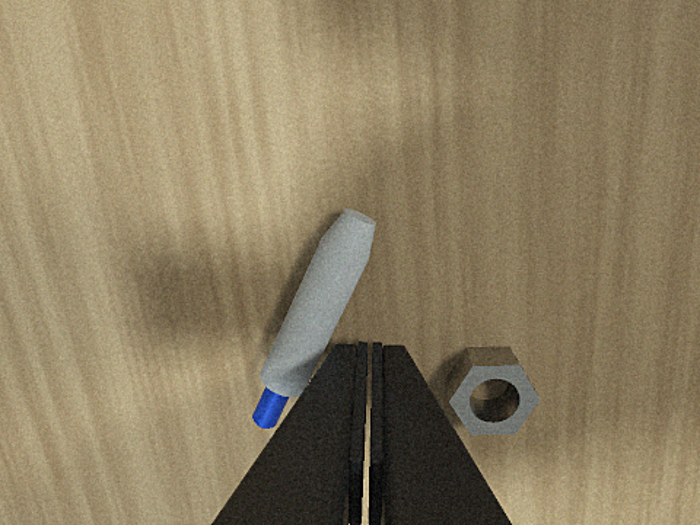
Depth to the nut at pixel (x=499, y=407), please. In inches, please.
4.4 in

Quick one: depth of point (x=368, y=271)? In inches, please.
4.2 in

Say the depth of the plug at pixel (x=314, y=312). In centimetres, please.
10.0 cm

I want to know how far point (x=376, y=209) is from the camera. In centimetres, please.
10.3 cm

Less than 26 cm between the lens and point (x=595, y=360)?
Yes

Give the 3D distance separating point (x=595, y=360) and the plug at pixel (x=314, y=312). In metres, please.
0.062 m

